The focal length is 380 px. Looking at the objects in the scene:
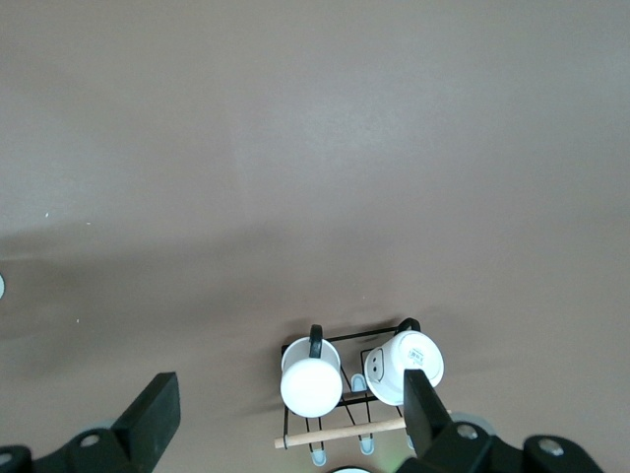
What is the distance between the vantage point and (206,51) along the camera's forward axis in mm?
584

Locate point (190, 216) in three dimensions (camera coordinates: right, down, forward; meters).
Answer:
(-0.209, -0.036, 0.628)

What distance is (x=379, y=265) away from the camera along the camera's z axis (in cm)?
65.8

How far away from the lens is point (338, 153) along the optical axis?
62.2cm

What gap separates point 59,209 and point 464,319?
28.11 inches

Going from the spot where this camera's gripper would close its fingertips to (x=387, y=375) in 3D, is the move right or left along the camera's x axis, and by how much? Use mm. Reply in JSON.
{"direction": "right", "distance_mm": 112}

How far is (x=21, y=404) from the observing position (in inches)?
26.27

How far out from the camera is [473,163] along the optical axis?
2.084 feet

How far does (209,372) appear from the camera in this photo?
26.65 inches

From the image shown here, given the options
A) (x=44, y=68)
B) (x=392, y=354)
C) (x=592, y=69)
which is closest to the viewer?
(x=392, y=354)

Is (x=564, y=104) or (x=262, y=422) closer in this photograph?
(x=564, y=104)

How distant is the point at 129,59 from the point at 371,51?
1.231 feet

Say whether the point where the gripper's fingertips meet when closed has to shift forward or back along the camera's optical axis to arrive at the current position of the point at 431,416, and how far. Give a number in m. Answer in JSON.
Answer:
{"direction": "back", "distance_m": 0.049}

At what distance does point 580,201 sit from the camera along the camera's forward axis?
65.5 centimetres

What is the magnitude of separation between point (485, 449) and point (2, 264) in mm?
773

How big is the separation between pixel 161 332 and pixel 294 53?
514 millimetres

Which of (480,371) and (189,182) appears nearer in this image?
(189,182)

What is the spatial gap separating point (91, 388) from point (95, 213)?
1.032ft

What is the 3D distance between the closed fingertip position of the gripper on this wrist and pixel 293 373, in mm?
391

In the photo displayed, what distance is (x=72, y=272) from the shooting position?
63.3cm

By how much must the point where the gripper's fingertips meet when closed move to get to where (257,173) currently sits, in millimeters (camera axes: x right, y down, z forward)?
(-87, -164, 458)

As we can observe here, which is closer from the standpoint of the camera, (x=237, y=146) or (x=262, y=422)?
(x=237, y=146)

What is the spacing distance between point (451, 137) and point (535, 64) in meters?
0.176

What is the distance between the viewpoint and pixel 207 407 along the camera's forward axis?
0.688m

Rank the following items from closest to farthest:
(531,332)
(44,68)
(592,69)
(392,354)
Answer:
1. (392,354)
2. (44,68)
3. (592,69)
4. (531,332)

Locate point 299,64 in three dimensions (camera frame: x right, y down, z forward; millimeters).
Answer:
(-28, -272, 595)

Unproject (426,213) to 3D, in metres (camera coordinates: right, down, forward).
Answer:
(0.185, -0.042, 0.646)
